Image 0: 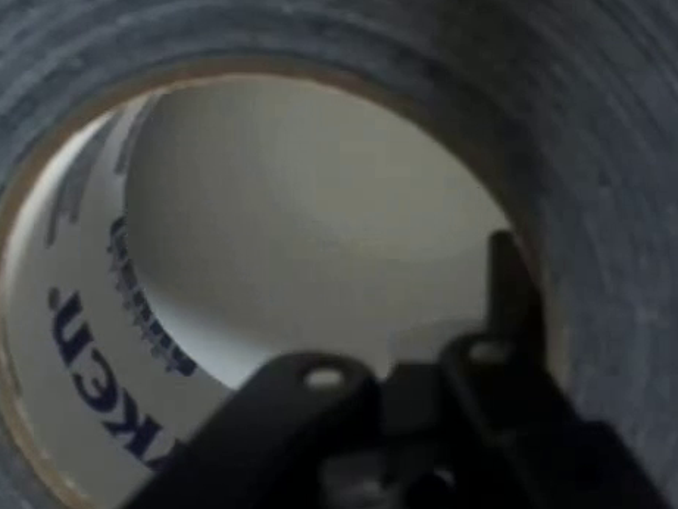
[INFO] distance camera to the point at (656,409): 14.0 cm
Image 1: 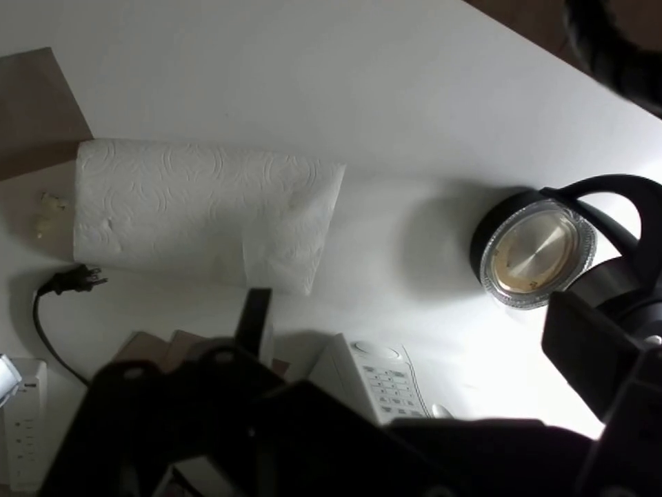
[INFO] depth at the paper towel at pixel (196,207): 53.6 cm
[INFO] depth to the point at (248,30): 48.8 cm
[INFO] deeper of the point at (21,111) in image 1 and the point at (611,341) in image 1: The point at (21,111) in image 1
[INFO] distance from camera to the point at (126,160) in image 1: 49.7 cm
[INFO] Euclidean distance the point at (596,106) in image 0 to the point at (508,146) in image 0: 1.2 cm
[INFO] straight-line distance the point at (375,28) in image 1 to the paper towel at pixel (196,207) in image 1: 26.1 cm
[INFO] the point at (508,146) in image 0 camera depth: 13.3 cm
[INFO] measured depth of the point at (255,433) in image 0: 11.2 cm
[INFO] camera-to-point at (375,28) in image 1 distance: 51.5 cm
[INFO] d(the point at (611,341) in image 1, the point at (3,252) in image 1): 58.4 cm
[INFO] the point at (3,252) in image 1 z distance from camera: 53.2 cm
